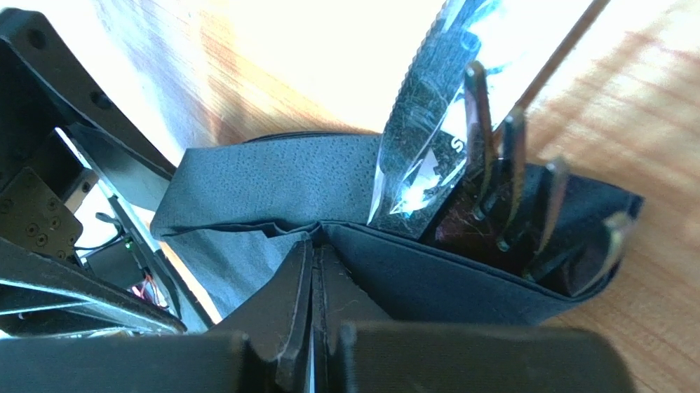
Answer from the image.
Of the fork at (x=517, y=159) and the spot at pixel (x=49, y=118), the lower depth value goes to the fork at (x=517, y=159).
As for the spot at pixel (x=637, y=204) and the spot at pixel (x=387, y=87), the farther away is the spot at pixel (x=387, y=87).
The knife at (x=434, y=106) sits 8.5 cm from the camera.
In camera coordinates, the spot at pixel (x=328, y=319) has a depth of 8.4 cm.
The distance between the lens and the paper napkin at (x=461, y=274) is 9.6 cm.
